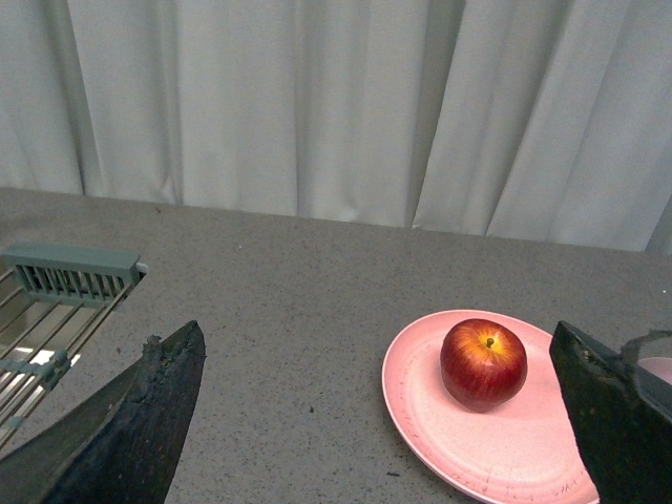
Measuring sideways from the apple, which edge of the frame, left or right, could a ruler reach only in the longest distance?
left
In an unaltered print of this photo, which half, right or left, should you tell a friend to check for the part of the plate at (511,454)?
right
